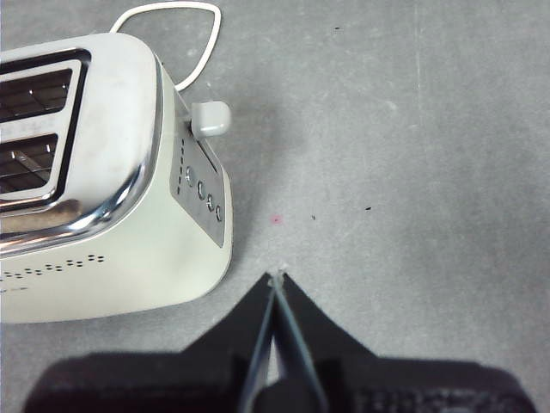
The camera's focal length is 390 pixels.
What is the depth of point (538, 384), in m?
0.289
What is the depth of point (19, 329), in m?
0.380
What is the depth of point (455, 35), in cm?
44.2
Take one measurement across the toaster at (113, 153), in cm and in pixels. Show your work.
Physical span ≈ 21.6 cm
Opposite edges: (111, 33), (117, 313)
Span in pixels = √((117 − 111)² + (313 − 33)²) = 280 px
